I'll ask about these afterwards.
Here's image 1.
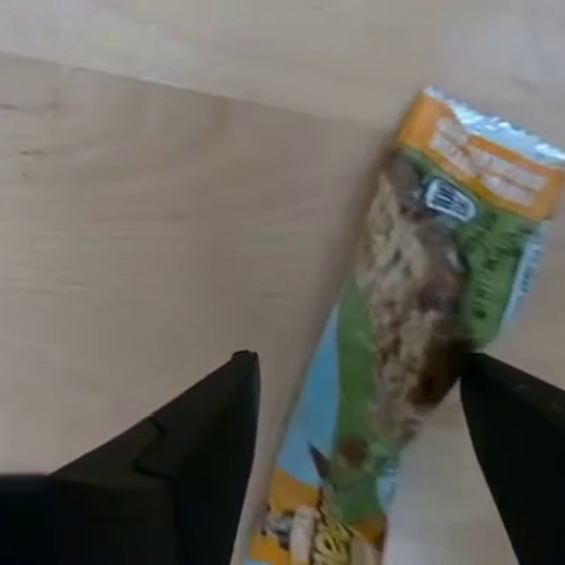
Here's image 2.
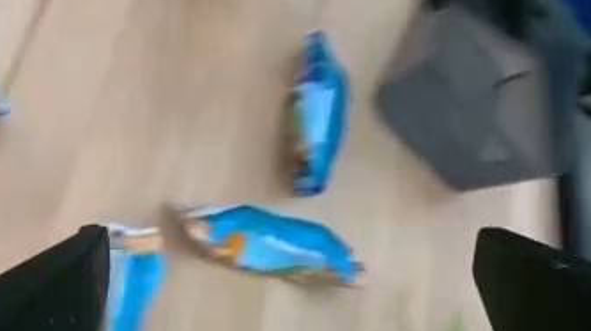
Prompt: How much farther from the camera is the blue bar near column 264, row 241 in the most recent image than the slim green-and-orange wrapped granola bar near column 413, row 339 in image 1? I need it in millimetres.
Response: 238 mm

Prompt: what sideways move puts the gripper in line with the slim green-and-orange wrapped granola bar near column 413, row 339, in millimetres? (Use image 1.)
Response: 12 mm right

